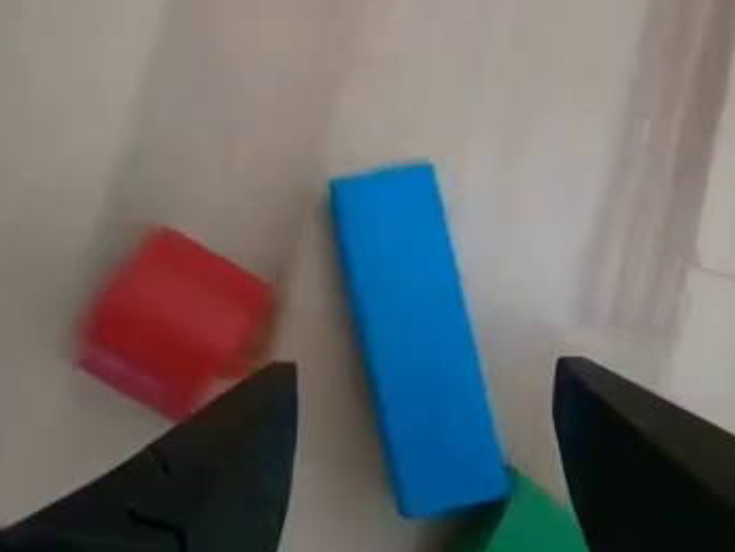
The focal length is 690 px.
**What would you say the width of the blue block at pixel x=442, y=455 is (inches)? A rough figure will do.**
Roughly 1in.

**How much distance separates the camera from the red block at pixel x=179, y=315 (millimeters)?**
The depth is 137mm.

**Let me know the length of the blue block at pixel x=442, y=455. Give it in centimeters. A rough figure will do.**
Estimated 7cm.

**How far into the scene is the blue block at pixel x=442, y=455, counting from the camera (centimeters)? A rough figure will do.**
The camera is 14cm from the blue block at pixel x=442, y=455.

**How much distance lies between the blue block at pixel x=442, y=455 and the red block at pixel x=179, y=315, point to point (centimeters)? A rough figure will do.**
Approximately 6cm.

